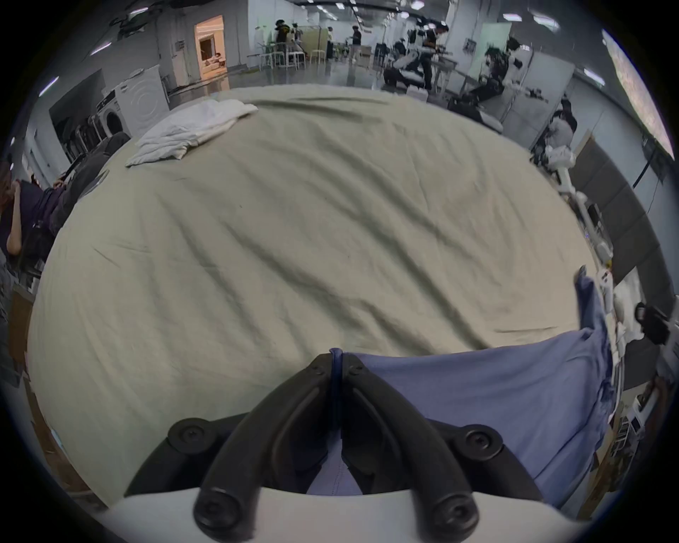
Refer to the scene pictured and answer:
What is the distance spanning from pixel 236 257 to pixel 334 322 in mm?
100

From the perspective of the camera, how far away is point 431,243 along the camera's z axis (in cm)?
18.6

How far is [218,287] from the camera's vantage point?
14.5 centimetres

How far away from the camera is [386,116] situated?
1.128 feet

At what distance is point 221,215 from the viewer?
0.178 meters

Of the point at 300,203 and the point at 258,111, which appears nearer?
the point at 300,203

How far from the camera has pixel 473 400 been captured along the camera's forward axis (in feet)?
0.402

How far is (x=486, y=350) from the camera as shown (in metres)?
0.138

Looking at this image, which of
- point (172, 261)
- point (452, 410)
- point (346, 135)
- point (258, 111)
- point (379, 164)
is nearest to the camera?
point (452, 410)

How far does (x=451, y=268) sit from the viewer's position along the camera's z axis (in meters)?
0.175

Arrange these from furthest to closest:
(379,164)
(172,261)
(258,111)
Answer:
(258,111) > (379,164) > (172,261)

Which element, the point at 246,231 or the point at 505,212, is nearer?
the point at 246,231

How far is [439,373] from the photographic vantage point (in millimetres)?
133

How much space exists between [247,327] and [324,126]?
1.073 ft

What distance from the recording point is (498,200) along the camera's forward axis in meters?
0.250

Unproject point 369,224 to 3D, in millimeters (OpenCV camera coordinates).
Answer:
(28, -46, 187)

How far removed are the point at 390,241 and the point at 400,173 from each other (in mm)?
118

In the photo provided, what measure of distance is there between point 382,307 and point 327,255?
6.2 cm

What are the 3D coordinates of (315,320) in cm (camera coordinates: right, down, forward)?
(-1.7, 3.5, 14.3)

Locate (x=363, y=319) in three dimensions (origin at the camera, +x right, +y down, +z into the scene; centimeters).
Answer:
(1.7, 3.5, 14.6)

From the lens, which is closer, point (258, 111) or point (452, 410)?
point (452, 410)

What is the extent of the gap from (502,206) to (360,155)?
0.244 metres

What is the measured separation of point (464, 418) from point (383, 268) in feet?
0.490
